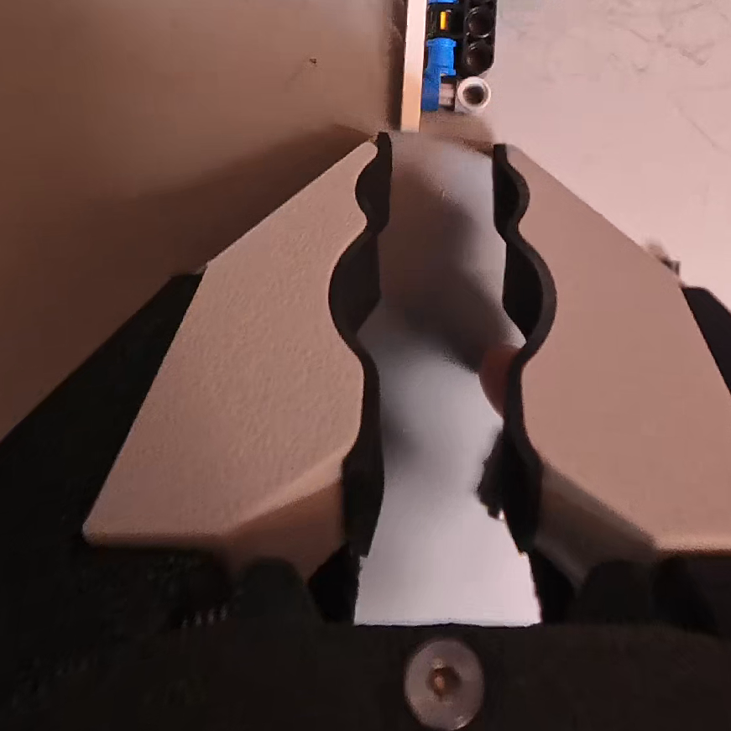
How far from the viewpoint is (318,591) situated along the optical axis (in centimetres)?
16.7

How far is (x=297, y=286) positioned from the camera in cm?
9.5

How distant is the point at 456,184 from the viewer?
0.493 ft

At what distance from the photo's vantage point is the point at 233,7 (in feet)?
0.475

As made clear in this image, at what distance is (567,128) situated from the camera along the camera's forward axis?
5.76 inches

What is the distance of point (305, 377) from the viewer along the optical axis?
3.27 inches

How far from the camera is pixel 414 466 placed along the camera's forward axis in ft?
0.534

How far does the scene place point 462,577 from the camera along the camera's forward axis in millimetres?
167

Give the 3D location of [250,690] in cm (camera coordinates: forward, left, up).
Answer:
(5.7, 0.8, -2.2)

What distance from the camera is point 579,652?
0.184 ft
